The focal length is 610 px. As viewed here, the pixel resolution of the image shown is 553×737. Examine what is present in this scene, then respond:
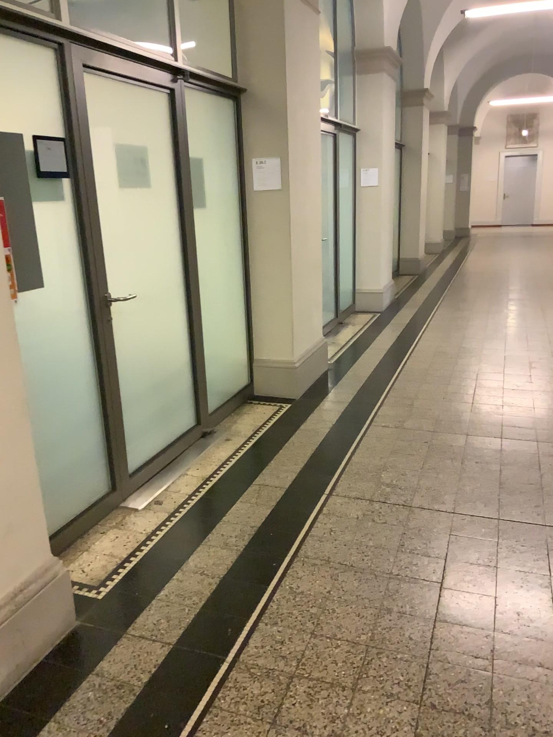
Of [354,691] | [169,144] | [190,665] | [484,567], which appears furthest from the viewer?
[169,144]

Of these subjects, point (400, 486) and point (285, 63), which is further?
point (285, 63)

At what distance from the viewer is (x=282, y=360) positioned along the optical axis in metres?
4.62

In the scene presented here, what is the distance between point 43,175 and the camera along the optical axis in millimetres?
2514

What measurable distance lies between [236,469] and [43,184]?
71.4 inches

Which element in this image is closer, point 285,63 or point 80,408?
point 80,408

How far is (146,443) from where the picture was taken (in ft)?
11.2

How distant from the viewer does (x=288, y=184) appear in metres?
4.28

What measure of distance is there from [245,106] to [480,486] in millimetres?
2931

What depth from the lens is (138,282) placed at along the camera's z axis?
3242mm

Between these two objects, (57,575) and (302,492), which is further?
(302,492)

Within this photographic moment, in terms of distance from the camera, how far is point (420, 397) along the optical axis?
4.51 meters

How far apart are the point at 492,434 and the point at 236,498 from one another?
170 cm

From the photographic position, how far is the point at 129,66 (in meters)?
2.98

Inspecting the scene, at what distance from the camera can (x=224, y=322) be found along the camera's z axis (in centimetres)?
442

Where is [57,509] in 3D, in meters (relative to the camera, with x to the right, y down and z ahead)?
(-0.96, 0.66, 2.70)

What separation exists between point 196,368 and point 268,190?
4.57 ft

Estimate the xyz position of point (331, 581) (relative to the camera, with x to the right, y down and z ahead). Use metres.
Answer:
(0.22, 0.88, 2.44)

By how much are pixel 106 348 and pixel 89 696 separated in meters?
1.54

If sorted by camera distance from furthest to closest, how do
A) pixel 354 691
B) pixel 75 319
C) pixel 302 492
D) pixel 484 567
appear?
pixel 302 492
pixel 75 319
pixel 484 567
pixel 354 691

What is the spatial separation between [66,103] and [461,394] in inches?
129

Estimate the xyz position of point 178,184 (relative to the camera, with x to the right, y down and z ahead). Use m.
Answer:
(-0.56, -1.01, 3.54)

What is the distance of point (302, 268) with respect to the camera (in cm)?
457
